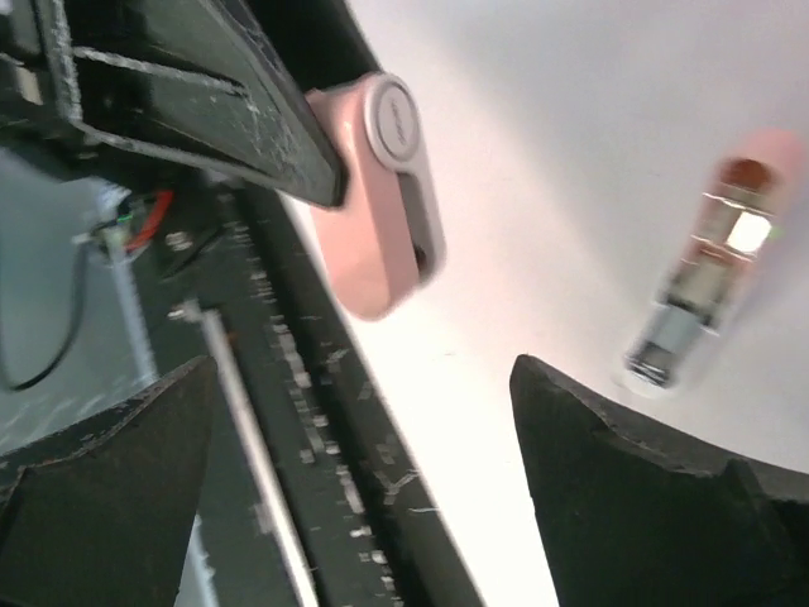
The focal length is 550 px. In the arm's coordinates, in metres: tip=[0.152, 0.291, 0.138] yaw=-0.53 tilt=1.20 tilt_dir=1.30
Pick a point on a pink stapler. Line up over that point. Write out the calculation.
Pink stapler: pixel (379, 234)
Spot straight below the gripper: (519, 393)
Offset right in the picture ≈ 0.011 m (measured in the arm's xy plane; from this camera angle, the point appears left of the landing spot)
Offset up in the picture ≈ 0.033 m
Picture right, in the arm's axes = (cos(yaw), sin(yaw)) = (cos(-0.53), sin(-0.53)) = (0.863, -0.506)
Picture up, in the arm's axes = (-sin(yaw), cos(yaw)) = (0.506, 0.863)
Move = offset right × picture right + offset up × picture up = 0.011 × (0.863, -0.506) + 0.033 × (0.506, 0.863) = (0.026, 0.023) m
New position = tip + move = (0.152, 0.291) + (0.026, 0.023) = (0.178, 0.314) m
Distance to move = √(0.026² + 0.023²) = 0.035 m
Lined up to begin with (within 0.02 m)? 0.035 ≥ 0.02, so no
